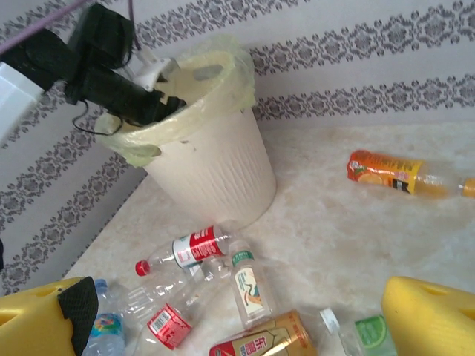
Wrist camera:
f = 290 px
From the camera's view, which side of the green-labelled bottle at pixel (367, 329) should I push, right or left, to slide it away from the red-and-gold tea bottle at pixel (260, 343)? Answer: left
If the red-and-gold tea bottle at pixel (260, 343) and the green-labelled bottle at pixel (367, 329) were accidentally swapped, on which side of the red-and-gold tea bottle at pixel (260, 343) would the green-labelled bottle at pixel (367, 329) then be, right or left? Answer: left
